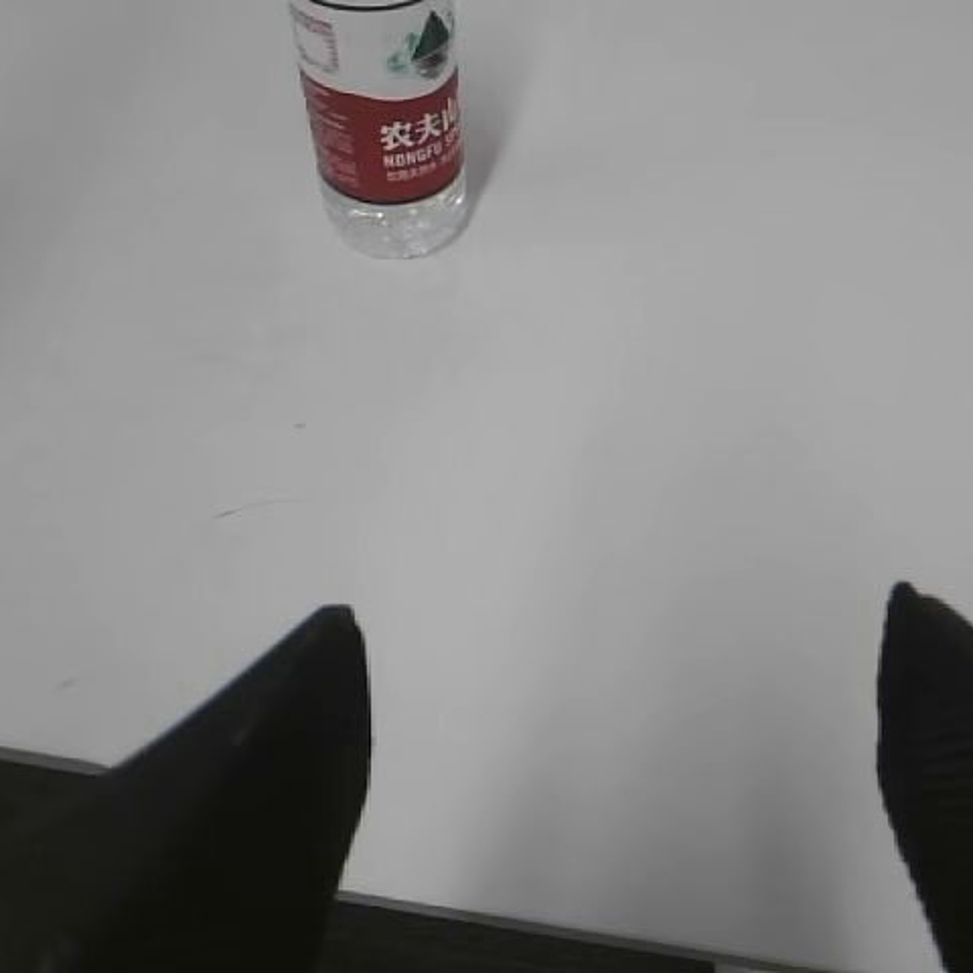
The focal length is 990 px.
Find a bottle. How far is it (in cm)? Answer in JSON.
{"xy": [376, 59], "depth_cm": 37.4}
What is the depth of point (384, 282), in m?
0.447
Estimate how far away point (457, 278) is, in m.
0.453
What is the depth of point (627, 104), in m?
0.541
